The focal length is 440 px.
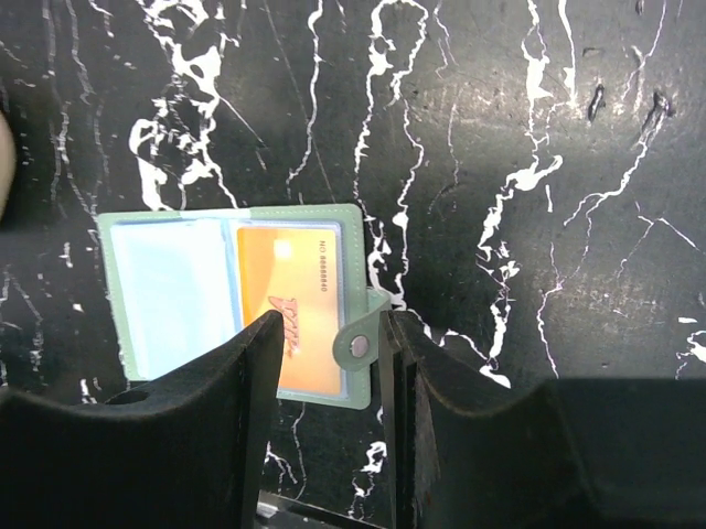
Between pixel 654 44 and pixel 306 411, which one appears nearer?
pixel 654 44

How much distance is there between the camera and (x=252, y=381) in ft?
0.330

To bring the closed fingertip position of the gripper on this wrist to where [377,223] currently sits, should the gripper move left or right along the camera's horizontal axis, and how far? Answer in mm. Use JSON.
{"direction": "right", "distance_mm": 19}

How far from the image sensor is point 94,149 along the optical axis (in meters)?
0.245

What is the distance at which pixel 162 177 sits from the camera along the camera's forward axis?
23.6cm

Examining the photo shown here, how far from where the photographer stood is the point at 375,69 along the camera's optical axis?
0.621 ft

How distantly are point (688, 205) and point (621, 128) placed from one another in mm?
39

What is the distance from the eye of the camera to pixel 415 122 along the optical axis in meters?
0.189

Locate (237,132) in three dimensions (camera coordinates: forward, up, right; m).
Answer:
(0.216, 0.068, -0.058)

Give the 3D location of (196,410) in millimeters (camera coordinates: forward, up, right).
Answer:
(66, -22, -24)

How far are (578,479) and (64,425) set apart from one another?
0.044 metres

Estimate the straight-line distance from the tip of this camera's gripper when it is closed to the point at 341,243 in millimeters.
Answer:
63

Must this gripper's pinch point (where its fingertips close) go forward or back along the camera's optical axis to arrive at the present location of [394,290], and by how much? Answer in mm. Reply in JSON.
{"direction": "forward", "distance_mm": 60}

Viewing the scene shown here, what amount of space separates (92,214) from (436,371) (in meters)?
0.247

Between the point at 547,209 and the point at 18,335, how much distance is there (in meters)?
0.348

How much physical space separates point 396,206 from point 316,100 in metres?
0.062

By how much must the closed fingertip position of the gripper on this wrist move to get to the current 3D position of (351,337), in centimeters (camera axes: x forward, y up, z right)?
(6.3, -1.7, 0.7)

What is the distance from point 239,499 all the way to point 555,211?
6.24 inches

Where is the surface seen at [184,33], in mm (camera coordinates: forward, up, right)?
(213, 116, -84)

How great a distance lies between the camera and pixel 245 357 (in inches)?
3.91

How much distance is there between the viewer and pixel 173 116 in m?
0.225

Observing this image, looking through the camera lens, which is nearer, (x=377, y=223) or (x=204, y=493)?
(x=204, y=493)

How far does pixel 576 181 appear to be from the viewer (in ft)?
0.576

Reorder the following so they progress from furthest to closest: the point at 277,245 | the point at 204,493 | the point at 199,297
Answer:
the point at 199,297 → the point at 277,245 → the point at 204,493

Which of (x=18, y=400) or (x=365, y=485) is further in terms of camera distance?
(x=365, y=485)

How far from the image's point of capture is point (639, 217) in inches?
6.76

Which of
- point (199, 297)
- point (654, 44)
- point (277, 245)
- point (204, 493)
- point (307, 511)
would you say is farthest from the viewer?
point (307, 511)
